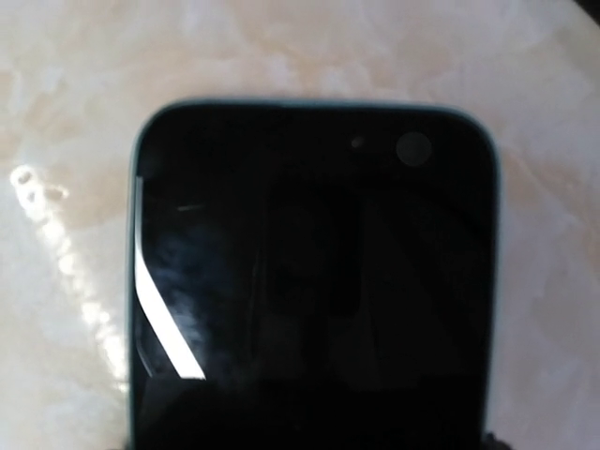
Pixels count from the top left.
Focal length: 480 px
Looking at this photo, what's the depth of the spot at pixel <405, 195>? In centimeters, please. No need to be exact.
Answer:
10 cm
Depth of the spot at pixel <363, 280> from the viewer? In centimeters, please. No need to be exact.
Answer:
9 cm
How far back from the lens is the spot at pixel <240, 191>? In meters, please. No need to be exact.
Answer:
0.09 m
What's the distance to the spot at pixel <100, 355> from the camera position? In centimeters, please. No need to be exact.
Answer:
10 cm
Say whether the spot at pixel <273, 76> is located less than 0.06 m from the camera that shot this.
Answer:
No
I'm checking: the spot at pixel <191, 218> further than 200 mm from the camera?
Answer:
No
